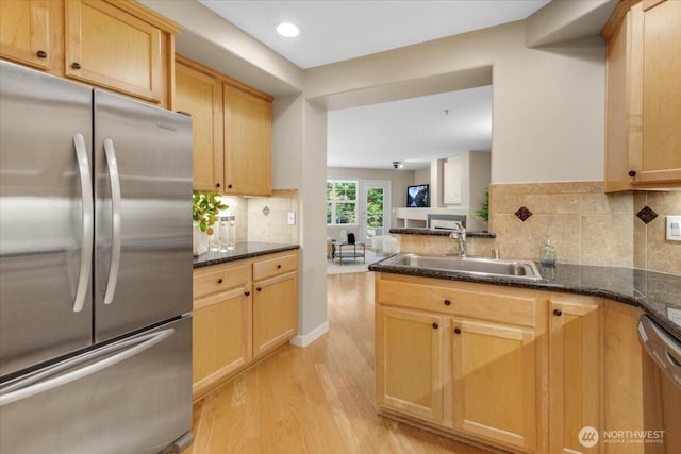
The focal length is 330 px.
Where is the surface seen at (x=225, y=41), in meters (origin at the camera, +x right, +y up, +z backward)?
(-0.75, 1.20, -2.17)

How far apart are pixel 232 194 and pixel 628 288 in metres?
2.53

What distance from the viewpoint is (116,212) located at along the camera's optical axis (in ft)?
4.35

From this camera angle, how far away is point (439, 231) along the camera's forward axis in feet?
7.74

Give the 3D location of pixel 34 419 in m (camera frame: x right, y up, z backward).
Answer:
(-1.06, -0.67, -1.16)

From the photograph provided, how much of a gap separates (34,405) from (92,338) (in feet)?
0.83

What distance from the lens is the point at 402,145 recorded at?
6289mm

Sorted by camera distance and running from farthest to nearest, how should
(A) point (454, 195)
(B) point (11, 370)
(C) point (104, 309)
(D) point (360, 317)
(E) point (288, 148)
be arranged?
1. (A) point (454, 195)
2. (D) point (360, 317)
3. (E) point (288, 148)
4. (C) point (104, 309)
5. (B) point (11, 370)

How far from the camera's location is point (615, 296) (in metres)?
1.38

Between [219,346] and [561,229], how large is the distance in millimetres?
2301

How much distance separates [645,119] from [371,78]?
1.74 metres

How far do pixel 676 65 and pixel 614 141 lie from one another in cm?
43

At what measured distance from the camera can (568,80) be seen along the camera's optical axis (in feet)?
6.67

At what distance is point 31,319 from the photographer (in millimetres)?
1141

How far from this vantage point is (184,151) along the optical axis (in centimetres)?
170

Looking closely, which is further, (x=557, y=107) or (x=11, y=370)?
(x=557, y=107)

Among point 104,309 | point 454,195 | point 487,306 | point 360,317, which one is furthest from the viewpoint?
point 454,195

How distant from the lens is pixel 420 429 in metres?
1.88

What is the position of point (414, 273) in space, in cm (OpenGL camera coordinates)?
(40, -25, -180)

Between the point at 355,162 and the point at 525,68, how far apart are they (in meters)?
6.52

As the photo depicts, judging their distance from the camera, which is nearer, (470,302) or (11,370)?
(11,370)

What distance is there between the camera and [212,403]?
2131 mm

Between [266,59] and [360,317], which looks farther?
[360,317]
